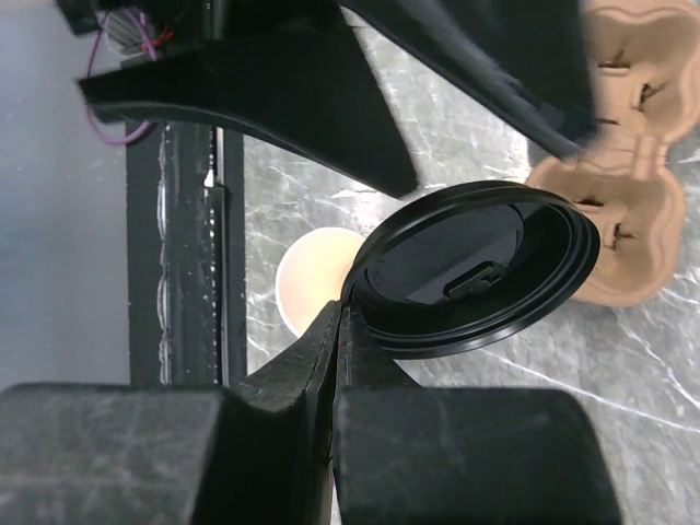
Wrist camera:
The scene depth at pixel <303, 323> is 321 mm.
The image puts pixel <653, 316> at a depth of 345 mm.
Measured from the camera, pixel <143, 70> is 141 mm away.
Of pixel <581, 323> and pixel <67, 109>, the more distant from the viewpoint is pixel <67, 109>.
